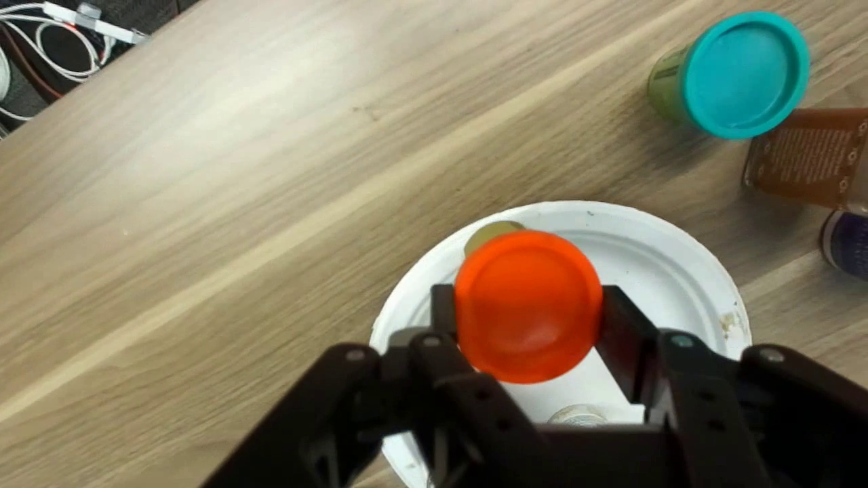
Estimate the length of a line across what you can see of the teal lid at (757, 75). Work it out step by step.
Real span: about 5.2 cm
Opposite edges: (682, 75), (807, 75)
Apparent span = 807 - 682 = 125 px
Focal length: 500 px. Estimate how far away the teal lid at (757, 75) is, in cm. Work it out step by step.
Distance = focal length * real span / apparent span = 500 * 5.2 / 125 = 20.8 cm
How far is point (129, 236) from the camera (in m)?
0.282
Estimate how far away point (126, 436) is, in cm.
31.5
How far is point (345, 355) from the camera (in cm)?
11.5
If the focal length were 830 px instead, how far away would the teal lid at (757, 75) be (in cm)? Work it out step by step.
Distance = focal length * real span / apparent span = 830 * 5.2 / 125 = 34.5 cm
